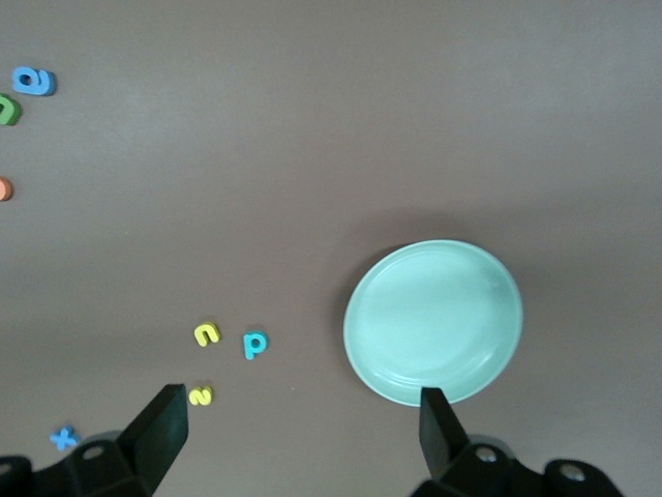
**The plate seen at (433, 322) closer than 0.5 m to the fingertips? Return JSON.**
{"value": true}

